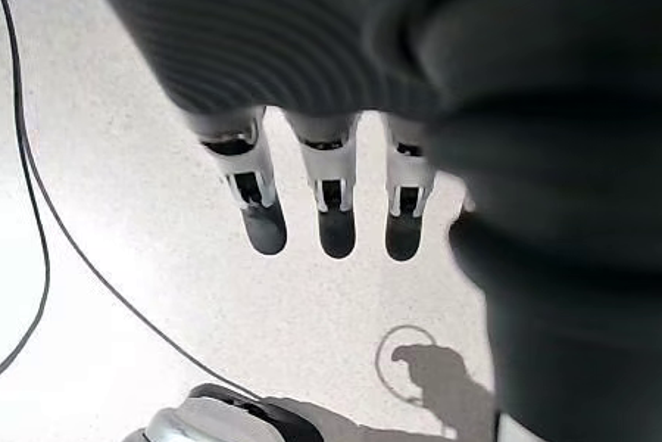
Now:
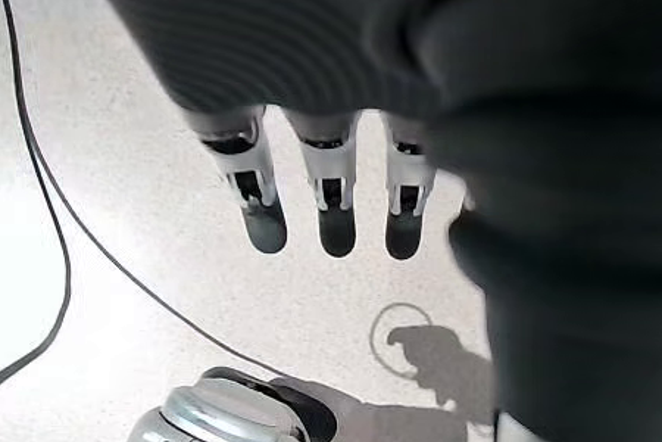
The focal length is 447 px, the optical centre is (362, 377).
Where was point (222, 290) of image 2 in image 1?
[213, 308]
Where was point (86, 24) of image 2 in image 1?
[87, 49]
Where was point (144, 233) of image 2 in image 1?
[138, 251]
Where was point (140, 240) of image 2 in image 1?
[133, 258]
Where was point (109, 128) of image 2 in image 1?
[106, 150]
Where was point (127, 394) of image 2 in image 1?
[114, 409]
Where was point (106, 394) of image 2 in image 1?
[93, 409]
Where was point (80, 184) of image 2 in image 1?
[75, 203]
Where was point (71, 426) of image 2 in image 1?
[57, 441]
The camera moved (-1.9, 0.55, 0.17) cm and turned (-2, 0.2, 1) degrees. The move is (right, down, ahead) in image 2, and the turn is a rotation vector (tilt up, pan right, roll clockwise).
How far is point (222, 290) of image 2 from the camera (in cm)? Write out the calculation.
In image 1: (213, 308)
Lens distortion: small
Without the rotation = (213, 308) rotated by (2, -0.2, -1) degrees = (209, 294)
Disparity in x = 209 - 222 = -13 px
Pixels from centre = 209 - 362 = -153 px
Depth = (focal length * move right - pixels from centre * move ahead) / disparity = (447 * (-1.9) - (-153) * 0.17) / (-13) = (-849.3 - (-26.01)) / (-13) = -823.29 / (-13) = 63.3 cm
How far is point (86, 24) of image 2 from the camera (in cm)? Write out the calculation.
In image 1: (87, 49)
Lens distortion: too large to triangulate
Estimated depth: about 57.1 cm
